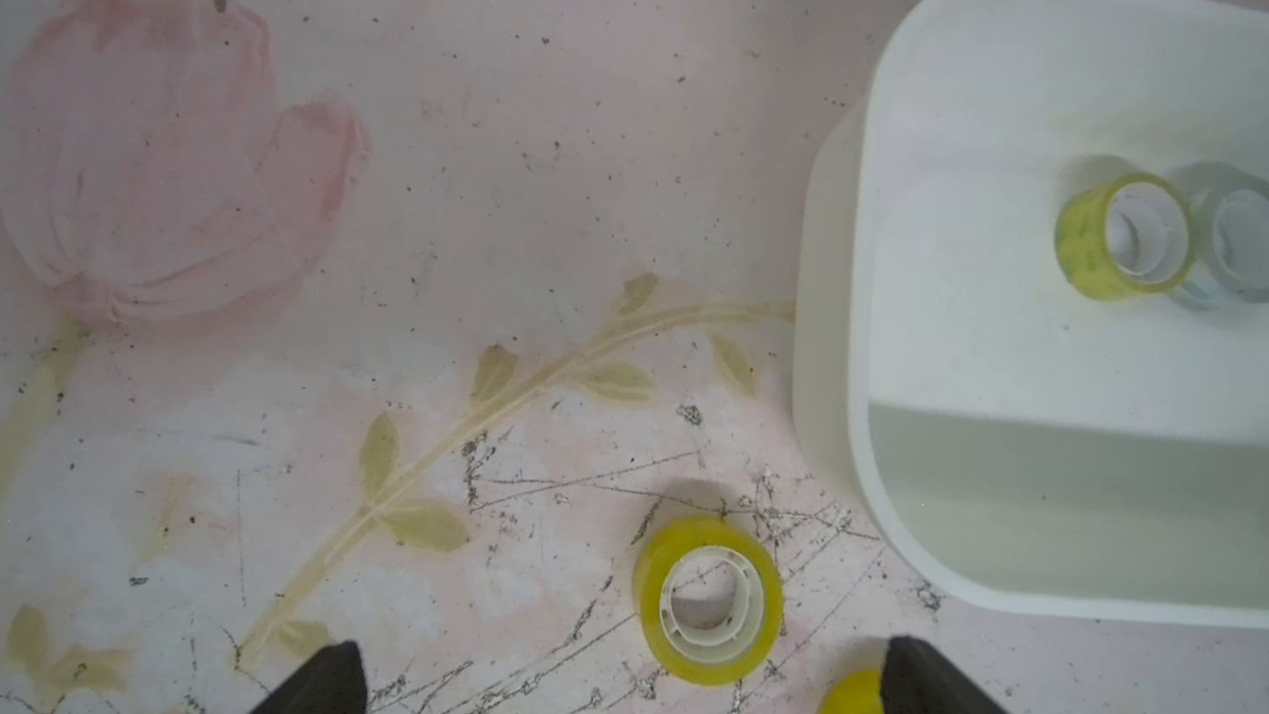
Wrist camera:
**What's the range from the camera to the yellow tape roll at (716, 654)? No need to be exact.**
around 191 mm

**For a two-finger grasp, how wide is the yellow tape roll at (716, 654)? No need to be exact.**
around 47 mm

